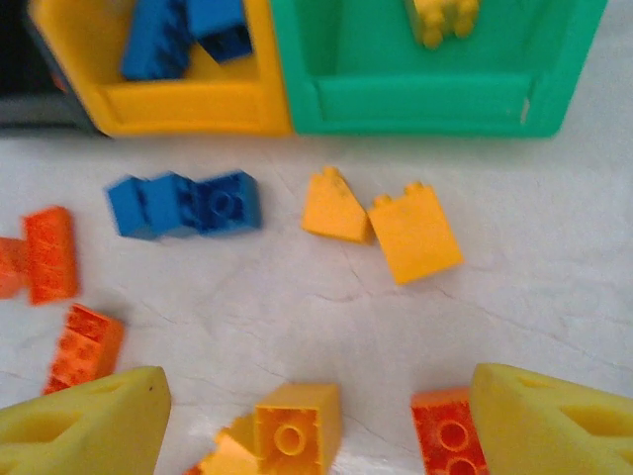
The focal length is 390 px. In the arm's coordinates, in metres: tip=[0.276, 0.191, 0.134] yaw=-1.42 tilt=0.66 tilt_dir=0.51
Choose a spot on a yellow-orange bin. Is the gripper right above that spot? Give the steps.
Yellow-orange bin: at (188, 109)
Going straight down, the gripper lands at: (376, 337)
Offset right in the picture ≈ -0.090 m
Offset up in the picture ≈ 0.121 m
Picture right, in the arm's axes = (cos(yaw), sin(yaw)) = (cos(-1.42), sin(-1.42)) = (0.150, -0.989)
Picture up, in the arm's axes = (-sin(yaw), cos(yaw)) = (0.989, 0.150)
Move = offset right · picture right + offset up · picture up = -0.090 · (0.150, -0.989) + 0.121 · (0.989, 0.150) = (0.106, 0.107) m
Target = tip + move = (0.276, 0.191) + (0.106, 0.107) = (0.382, 0.298) m
Distance to move = √(0.106² + 0.107²) = 0.151 m
Lined up (within 0.02 m)? 0.151 ≥ 0.02, so no
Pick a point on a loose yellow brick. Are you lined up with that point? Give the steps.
Loose yellow brick: at (293, 424)
Going straight down, the gripper lands at: (376, 337)
Offset right in the picture ≈ -0.036 m
Offset up in the picture ≈ -0.035 m
Picture right, in the arm's axes = (cos(yaw), sin(yaw)) = (cos(-1.42), sin(-1.42)) = (0.150, -0.989)
Picture up, in the arm's axes = (-sin(yaw), cos(yaw)) = (0.989, 0.150)
Move = offset right · picture right + offset up · picture up = -0.036 · (0.150, -0.989) + (-0.035) · (0.989, 0.150) = (-0.040, 0.030) m
Target = tip + move = (0.276, 0.191) + (-0.040, 0.030) = (0.236, 0.221) m
Distance to move = √((-0.040)² + 0.030²) = 0.050 m
Lined up (within 0.02 m)? 0.050 ≥ 0.02, so no
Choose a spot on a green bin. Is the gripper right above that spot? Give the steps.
Green bin: at (435, 104)
Going straight down, the gripper lands at: (376, 337)
Offset right in the picture ≈ 0.034 m
Offset up in the picture ≈ 0.105 m
Picture right, in the arm's axes = (cos(yaw), sin(yaw)) = (cos(-1.42), sin(-1.42)) = (0.150, -0.989)
Picture up, in the arm's axes = (-sin(yaw), cos(yaw)) = (0.989, 0.150)
Move = offset right · picture right + offset up · picture up = 0.034 · (0.150, -0.989) + 0.105 · (0.989, 0.150) = (0.109, -0.018) m
Target = tip + move = (0.276, 0.191) + (0.109, -0.018) = (0.385, 0.173) m
Distance to move = √(0.109² + (-0.018)²) = 0.110 m
Lined up (within 0.02 m)? 0.110 ≥ 0.02, so no
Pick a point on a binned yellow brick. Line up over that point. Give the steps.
Binned yellow brick: at (435, 18)
Going straight down, the gripper lands at: (376, 337)
Offset right in the picture ≈ 0.037 m
Offset up in the picture ≈ 0.152 m
Picture right, in the arm's axes = (cos(yaw), sin(yaw)) = (cos(-1.42), sin(-1.42)) = (0.150, -0.989)
Picture up, in the arm's axes = (-sin(yaw), cos(yaw)) = (0.989, 0.150)
Move = offset right · picture right + offset up · picture up = 0.037 · (0.150, -0.989) + 0.152 · (0.989, 0.150) = (0.156, -0.014) m
Target = tip + move = (0.276, 0.191) + (0.156, -0.014) = (0.432, 0.177) m
Distance to move = √(0.156² + (-0.014)²) = 0.157 m
Lined up before moving (within 0.02 m)? 0.157 ≥ 0.02, so no
